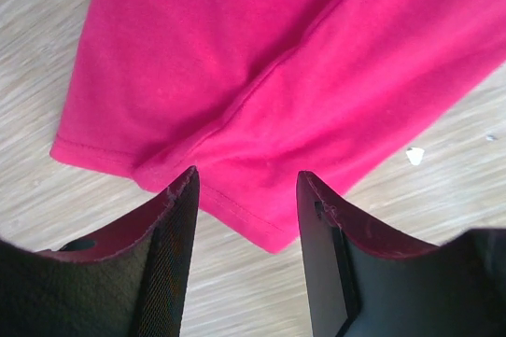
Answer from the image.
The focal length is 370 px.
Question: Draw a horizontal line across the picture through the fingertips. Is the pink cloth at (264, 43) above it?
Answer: Yes.

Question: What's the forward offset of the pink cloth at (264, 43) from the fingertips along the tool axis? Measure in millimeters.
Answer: It's 69 millimeters.

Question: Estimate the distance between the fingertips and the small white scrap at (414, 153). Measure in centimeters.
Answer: 14 centimeters.

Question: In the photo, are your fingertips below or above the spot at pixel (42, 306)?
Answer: The fingertips appear above the spot at pixel (42, 306) in the photo.

